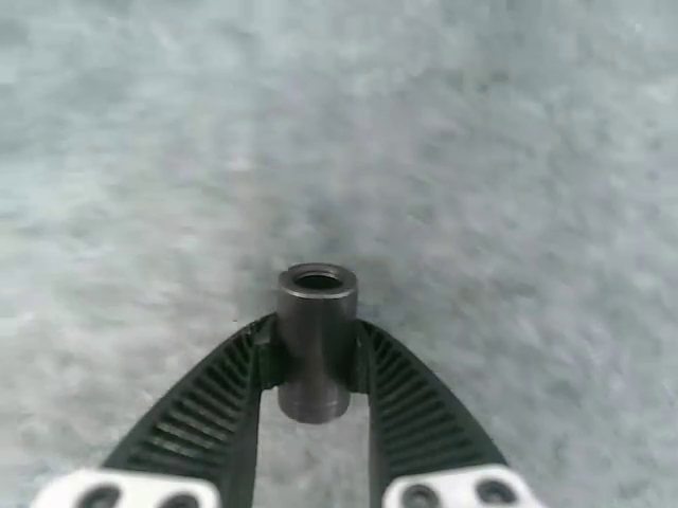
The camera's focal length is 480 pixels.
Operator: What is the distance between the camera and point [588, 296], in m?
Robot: 0.129 meters
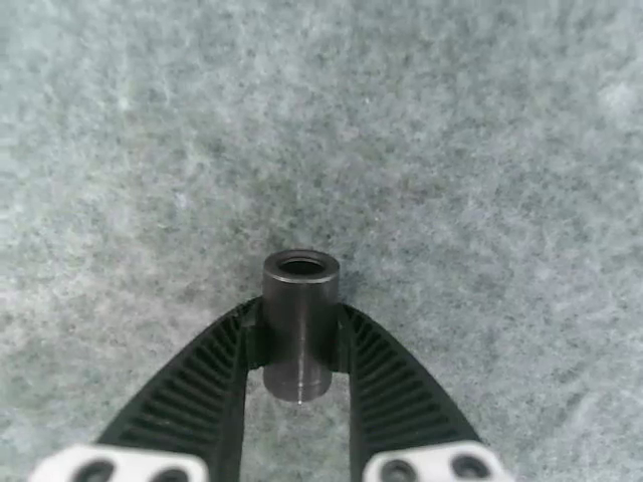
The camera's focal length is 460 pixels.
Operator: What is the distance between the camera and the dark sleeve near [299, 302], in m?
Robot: 0.106 meters
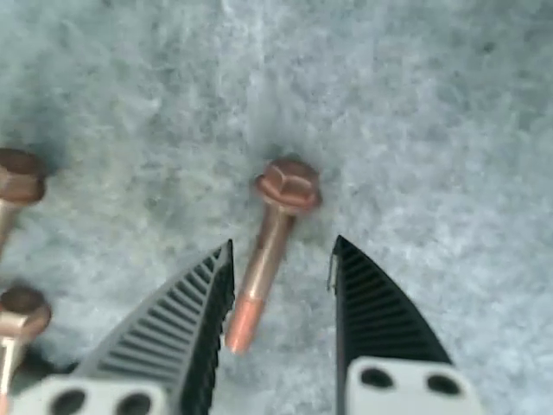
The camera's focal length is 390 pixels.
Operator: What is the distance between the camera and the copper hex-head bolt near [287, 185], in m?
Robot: 0.112 meters
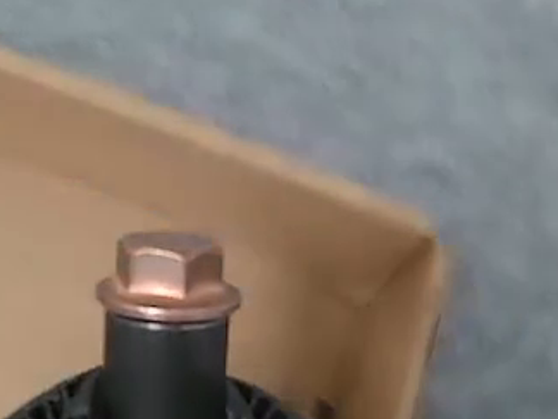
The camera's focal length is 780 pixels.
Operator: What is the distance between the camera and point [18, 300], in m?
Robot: 0.249 meters
